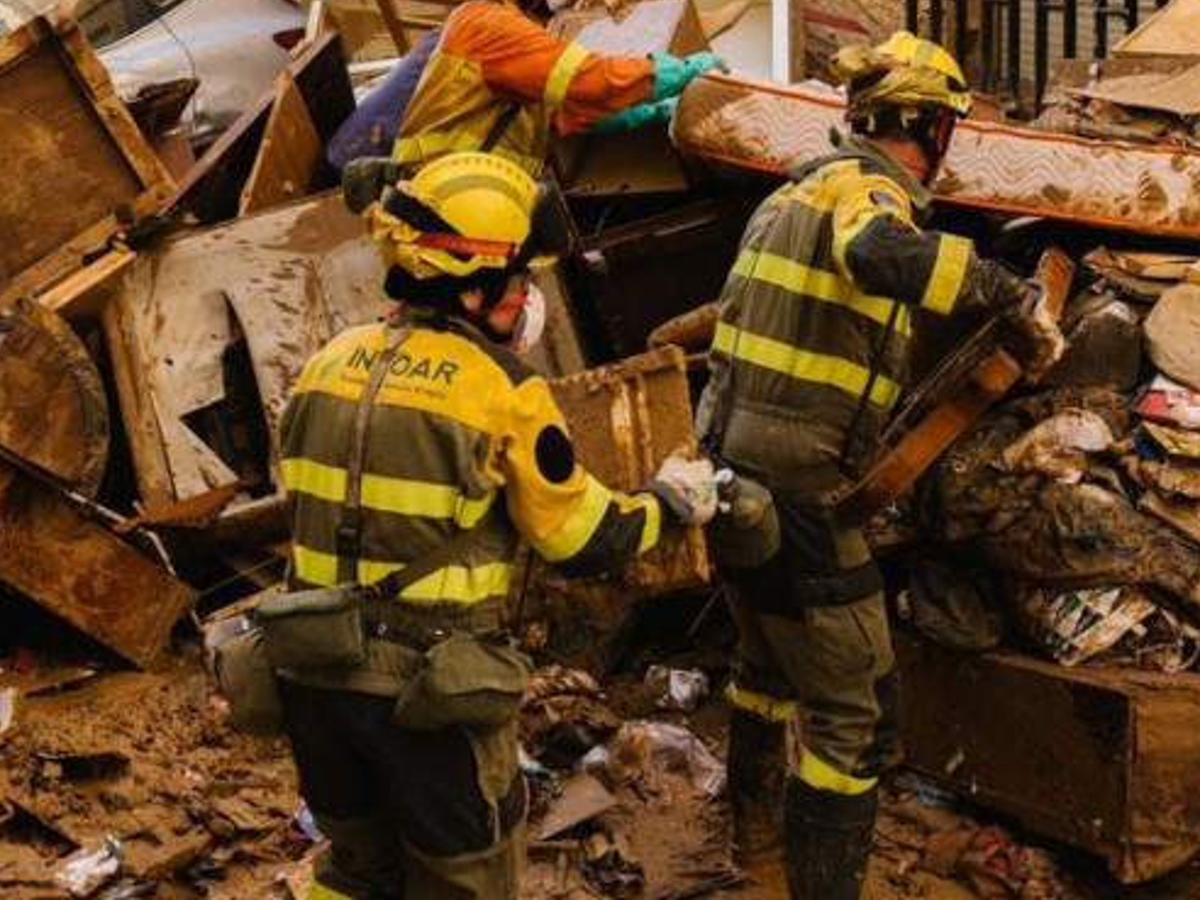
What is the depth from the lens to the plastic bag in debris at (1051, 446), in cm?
521.9
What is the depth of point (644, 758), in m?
5.594
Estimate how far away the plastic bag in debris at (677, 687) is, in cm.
591.4
